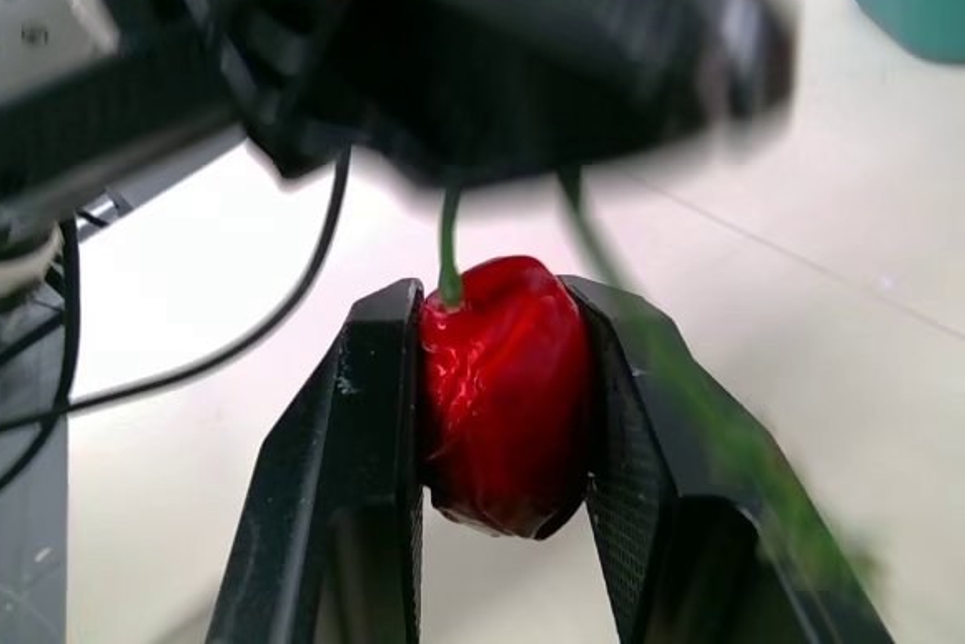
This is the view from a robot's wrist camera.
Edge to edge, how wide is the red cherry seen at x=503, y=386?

Approximately 1.9 cm

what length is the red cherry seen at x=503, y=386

Approximately 3.2 cm

